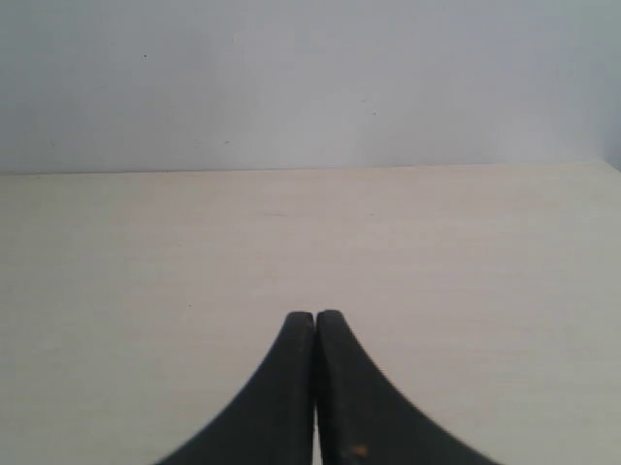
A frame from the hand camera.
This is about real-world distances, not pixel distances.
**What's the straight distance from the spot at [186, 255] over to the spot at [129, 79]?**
269 mm

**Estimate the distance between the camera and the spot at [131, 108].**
647 mm

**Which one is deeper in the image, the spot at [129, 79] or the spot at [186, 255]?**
The spot at [129, 79]

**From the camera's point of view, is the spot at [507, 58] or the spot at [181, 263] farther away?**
The spot at [507, 58]

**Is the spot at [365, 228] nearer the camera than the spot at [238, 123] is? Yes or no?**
Yes

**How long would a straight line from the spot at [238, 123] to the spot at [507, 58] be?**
358 mm

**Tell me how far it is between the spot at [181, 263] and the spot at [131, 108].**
267 mm

